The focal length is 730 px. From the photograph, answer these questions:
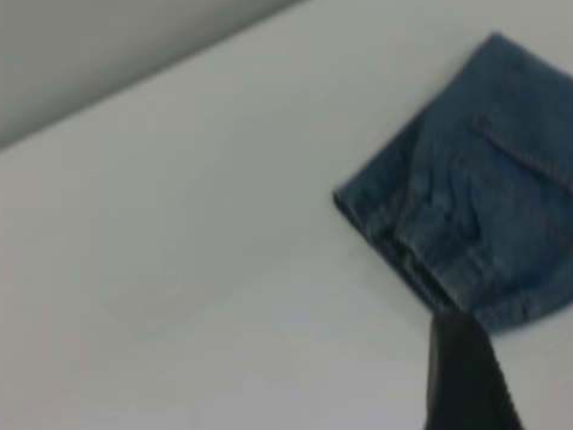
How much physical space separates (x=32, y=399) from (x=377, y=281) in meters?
0.282

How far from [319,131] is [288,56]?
0.085 meters

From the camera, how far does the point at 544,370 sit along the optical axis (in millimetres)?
511

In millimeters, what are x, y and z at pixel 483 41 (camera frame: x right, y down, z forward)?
(169, -150, 622)

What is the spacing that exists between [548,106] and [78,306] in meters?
0.407

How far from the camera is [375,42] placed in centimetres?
64.6

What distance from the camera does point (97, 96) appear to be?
697 mm

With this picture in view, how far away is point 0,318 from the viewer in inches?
24.44

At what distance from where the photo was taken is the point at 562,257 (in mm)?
510

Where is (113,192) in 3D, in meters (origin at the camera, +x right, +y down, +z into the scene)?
(-0.150, -0.019, 0.643)

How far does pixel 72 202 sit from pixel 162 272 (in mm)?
112

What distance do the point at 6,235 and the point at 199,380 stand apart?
0.223m

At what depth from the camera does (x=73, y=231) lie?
0.638 metres

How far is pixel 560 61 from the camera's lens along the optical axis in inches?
23.56

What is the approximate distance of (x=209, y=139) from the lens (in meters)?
0.644

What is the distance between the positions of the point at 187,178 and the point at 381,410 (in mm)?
254

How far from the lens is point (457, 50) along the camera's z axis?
624 millimetres

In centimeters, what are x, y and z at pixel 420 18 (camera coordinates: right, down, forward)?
(11.9, -17.5, 64.5)
